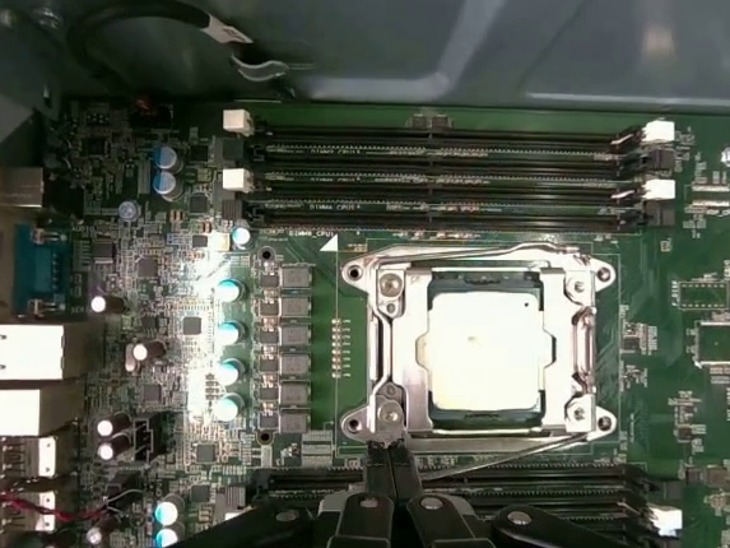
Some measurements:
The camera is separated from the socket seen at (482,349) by 18.2 centimetres.
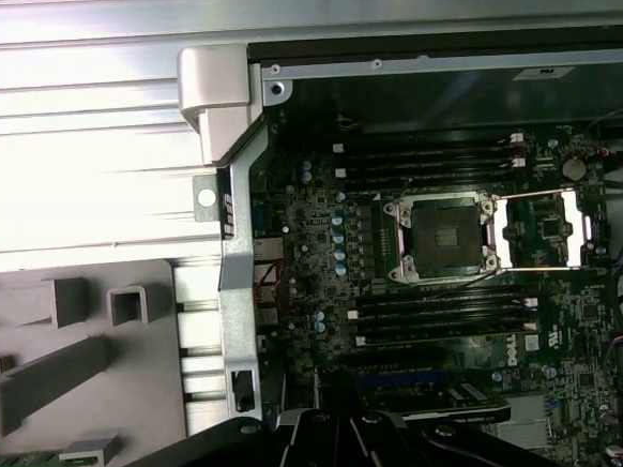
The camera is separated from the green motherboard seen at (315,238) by 35.6 centimetres.
